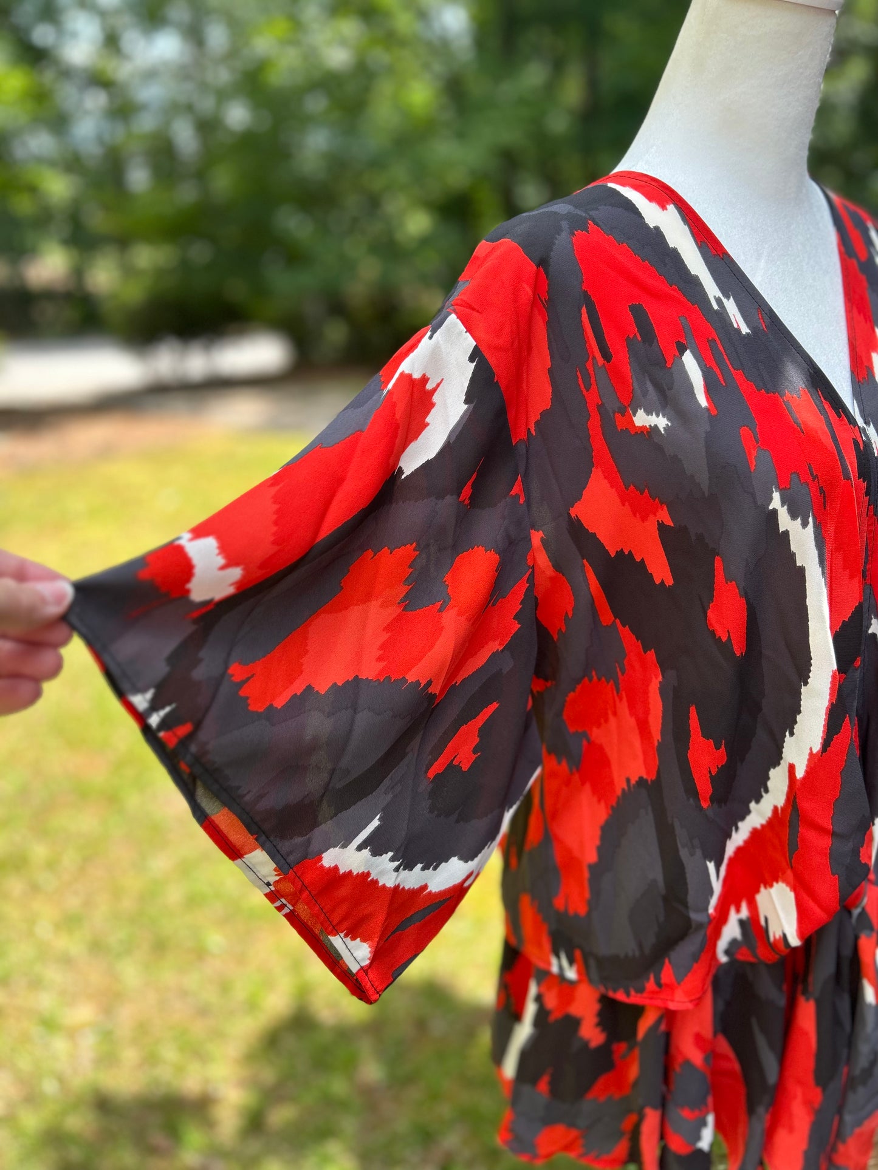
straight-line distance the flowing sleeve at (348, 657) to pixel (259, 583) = 6.1 cm
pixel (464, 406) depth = 70.7 cm
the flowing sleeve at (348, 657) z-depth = 71.7 cm
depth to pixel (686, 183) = 78.6 cm
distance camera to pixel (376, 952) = 74.1 cm
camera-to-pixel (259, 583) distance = 69.3 cm
